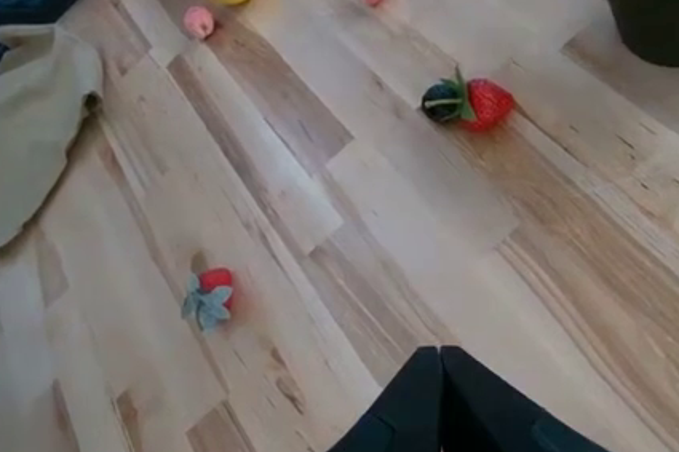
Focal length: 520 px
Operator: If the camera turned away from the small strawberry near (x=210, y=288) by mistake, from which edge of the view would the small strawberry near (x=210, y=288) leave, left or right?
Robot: left
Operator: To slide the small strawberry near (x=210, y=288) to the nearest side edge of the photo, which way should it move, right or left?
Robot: left
